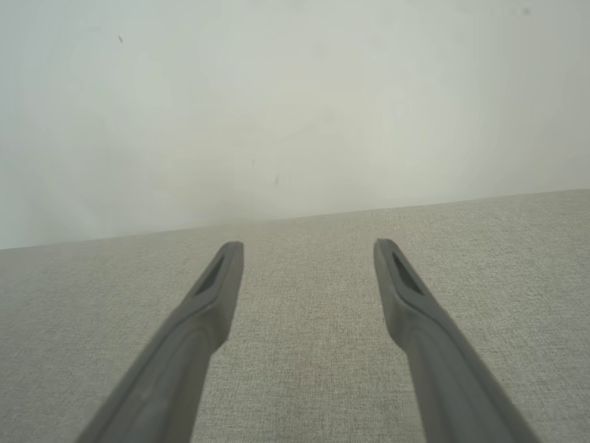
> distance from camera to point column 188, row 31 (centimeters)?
Maybe 50.9 centimeters.
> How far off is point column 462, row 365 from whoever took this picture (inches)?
I'd estimate 2.5 inches.
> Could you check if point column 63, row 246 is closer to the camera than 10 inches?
No
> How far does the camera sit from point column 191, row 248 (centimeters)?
Approximately 38.2 centimeters.
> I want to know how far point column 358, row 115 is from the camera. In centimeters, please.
Depth: 51.9 centimeters.
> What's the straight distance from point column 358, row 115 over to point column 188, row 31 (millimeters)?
Looks like 279 millimeters.
